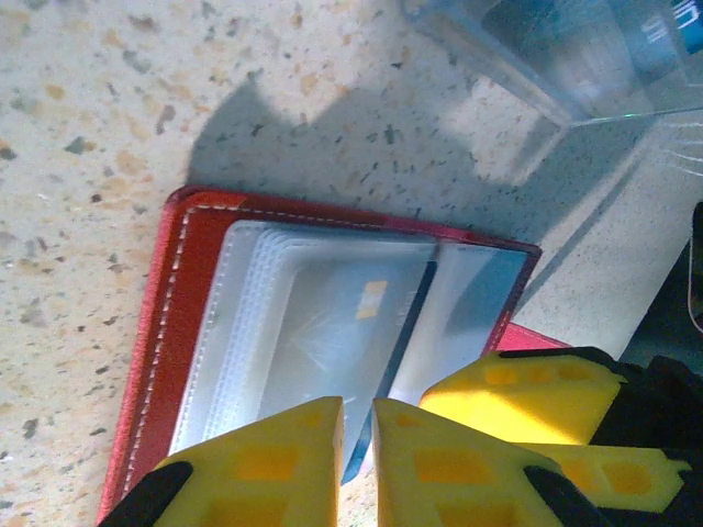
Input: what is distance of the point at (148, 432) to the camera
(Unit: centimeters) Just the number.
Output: 8.8
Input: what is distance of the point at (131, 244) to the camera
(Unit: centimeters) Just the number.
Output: 7.6
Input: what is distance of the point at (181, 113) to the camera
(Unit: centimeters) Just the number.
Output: 7.2
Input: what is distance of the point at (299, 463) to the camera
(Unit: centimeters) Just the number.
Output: 6.4
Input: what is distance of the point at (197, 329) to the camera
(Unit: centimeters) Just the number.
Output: 8.6
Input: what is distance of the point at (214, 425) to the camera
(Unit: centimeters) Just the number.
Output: 9.7
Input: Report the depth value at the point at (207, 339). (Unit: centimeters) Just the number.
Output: 8.8
